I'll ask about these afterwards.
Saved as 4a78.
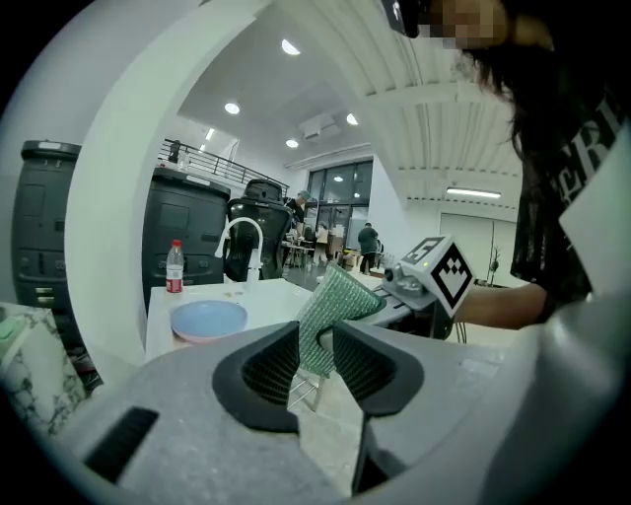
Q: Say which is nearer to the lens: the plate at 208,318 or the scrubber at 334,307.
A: Measured from the camera, the closer of the plate at 208,318 and the scrubber at 334,307 is the scrubber.
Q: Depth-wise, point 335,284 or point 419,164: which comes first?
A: For point 335,284 versus point 419,164, closer to the camera is point 335,284.
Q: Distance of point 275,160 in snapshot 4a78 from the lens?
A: The z-distance from the camera to point 275,160 in snapshot 4a78 is 669.6 centimeters.
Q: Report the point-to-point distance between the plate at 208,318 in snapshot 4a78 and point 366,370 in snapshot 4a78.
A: Point 366,370 in snapshot 4a78 lies at a distance from the plate at 208,318 in snapshot 4a78 of about 57.7 centimeters.
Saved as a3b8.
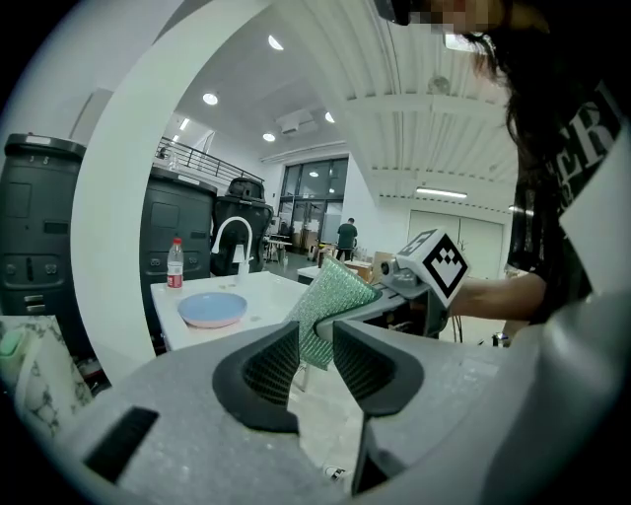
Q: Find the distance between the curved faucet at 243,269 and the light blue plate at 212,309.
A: A straight line from the curved faucet at 243,269 to the light blue plate at 212,309 would be 30.2 centimeters long.
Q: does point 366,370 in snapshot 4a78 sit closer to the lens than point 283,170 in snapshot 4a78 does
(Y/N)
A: Y
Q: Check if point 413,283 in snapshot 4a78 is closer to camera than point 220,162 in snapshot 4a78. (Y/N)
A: Y
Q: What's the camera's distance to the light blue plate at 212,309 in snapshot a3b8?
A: The distance between the camera and the light blue plate at 212,309 in snapshot a3b8 comes out to 49.3 centimeters.
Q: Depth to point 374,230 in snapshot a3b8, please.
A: The depth of point 374,230 in snapshot a3b8 is 496.9 centimeters.
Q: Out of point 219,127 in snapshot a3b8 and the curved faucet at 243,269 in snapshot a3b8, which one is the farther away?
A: Of point 219,127 in snapshot a3b8 and the curved faucet at 243,269 in snapshot a3b8, the one with the larger depth is point 219,127 in snapshot a3b8.
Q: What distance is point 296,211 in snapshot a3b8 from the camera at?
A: The distance from the camera to point 296,211 in snapshot a3b8 is 680.1 centimeters.
